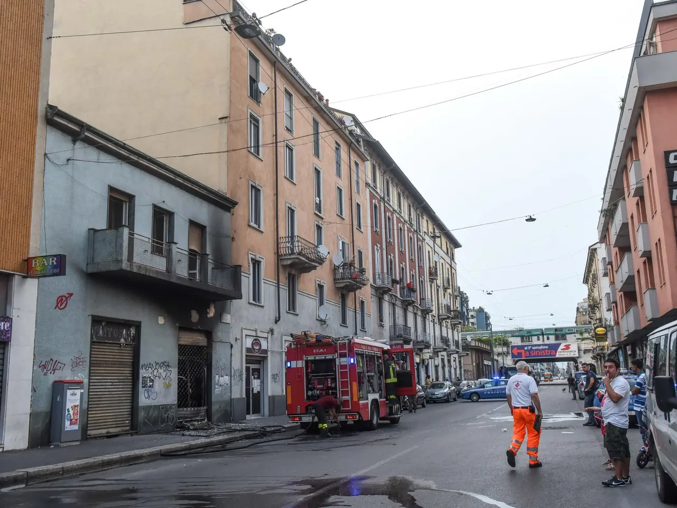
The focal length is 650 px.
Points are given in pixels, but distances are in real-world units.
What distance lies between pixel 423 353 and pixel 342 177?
78.1ft

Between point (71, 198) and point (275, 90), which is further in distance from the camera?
point (275, 90)

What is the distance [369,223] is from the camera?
146 feet

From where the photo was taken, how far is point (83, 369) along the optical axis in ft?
56.1

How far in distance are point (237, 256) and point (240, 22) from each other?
1007 cm

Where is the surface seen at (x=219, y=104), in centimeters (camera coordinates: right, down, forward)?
(-487, -609, 2634)

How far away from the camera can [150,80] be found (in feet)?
89.0

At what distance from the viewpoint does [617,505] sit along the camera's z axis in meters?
7.34

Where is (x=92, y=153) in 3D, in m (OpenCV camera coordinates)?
(-6.94, -2.83, 18.22)

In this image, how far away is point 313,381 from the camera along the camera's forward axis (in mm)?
19437

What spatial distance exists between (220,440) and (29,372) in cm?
519

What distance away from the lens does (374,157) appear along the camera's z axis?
47939 millimetres

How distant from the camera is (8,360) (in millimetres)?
14840

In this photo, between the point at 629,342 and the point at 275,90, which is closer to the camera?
the point at 275,90

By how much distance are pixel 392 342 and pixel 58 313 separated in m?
31.7

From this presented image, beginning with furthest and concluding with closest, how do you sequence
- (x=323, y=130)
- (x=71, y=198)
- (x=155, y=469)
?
(x=323, y=130) → (x=71, y=198) → (x=155, y=469)

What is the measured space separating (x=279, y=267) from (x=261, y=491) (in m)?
21.0

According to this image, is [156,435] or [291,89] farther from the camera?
[291,89]

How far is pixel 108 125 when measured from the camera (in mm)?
26480

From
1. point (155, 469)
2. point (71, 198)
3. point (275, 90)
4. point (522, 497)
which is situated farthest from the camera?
point (275, 90)

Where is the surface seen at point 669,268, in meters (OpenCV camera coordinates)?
(13.50, 0.60, 26.40)

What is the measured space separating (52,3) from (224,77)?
32.1 feet

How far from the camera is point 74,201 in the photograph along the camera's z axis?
1737 cm
